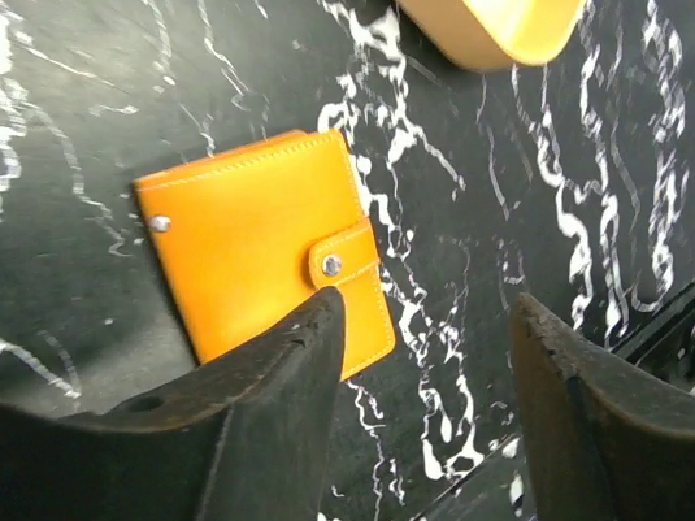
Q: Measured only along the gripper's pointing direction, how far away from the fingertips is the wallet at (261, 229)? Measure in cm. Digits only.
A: 5.4
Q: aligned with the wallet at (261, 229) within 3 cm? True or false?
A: False
